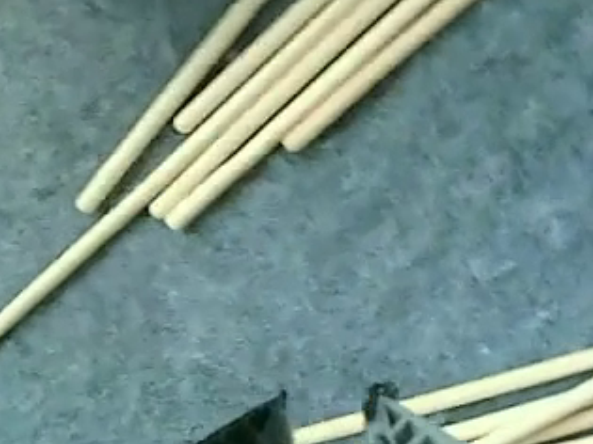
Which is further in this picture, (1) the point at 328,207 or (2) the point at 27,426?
(2) the point at 27,426

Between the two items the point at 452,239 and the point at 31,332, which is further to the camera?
the point at 31,332

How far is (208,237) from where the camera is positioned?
0.787 feet

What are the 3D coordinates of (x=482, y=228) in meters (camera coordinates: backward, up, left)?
(-0.225, -0.002, -0.050)

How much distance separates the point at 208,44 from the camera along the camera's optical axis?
0.753 feet

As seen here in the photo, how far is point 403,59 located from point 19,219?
0.118 meters

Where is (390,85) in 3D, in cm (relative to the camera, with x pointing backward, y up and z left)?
(-22.6, 3.6, -2.5)

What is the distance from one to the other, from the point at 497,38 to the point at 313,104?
0.050m

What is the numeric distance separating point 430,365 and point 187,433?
7.5 centimetres

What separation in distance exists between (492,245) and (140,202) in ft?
0.319

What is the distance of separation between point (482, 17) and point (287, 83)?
0.053m

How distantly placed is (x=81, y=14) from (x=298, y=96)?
0.064 meters

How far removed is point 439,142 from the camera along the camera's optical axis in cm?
22.5

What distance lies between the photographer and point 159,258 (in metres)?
0.243

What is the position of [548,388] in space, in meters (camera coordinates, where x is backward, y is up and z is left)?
(-0.227, -0.045, -0.069)

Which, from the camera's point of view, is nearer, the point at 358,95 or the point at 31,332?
the point at 358,95

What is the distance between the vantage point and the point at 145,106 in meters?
0.239

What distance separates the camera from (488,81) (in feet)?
0.726

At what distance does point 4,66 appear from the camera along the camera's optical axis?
0.807 ft

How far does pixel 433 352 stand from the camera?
232 millimetres

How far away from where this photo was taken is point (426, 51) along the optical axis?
8.79 inches
